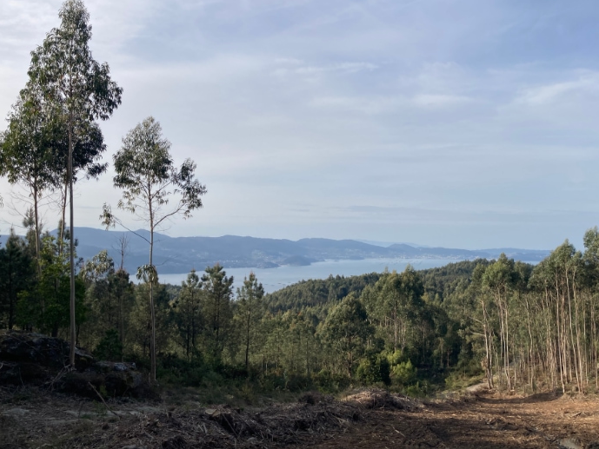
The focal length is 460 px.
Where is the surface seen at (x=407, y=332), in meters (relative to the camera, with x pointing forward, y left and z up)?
(53.65, -12.83, -12.81)

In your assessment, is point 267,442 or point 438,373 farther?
point 438,373

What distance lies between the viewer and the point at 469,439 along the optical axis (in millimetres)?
8095

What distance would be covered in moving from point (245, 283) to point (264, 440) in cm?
2404

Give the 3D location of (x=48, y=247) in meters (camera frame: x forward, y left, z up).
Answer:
(17.15, 9.24, -0.87)

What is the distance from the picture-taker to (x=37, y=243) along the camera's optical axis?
1943 centimetres

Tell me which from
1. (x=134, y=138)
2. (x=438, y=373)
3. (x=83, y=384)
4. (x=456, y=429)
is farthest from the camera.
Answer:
(x=438, y=373)

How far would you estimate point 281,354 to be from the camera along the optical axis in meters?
42.3

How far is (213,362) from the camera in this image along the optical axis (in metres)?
23.6

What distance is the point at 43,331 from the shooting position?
19046mm

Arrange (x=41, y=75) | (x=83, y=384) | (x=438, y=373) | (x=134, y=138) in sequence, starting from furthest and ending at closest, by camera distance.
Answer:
(x=438, y=373)
(x=134, y=138)
(x=41, y=75)
(x=83, y=384)

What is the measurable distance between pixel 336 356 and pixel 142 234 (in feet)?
82.0

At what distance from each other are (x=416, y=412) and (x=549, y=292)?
22691 millimetres

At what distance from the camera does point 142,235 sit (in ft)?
56.7

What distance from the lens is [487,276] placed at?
30.5 m

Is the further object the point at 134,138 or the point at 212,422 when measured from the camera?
the point at 134,138

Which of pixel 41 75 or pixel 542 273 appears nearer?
pixel 41 75

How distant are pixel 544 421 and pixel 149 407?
9852mm

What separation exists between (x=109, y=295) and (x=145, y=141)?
14.5m

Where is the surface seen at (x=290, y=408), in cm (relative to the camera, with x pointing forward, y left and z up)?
(919, 17, -371)

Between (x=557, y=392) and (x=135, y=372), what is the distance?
25.6m

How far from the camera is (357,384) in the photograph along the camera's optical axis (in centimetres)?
2662

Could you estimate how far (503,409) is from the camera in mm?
15456
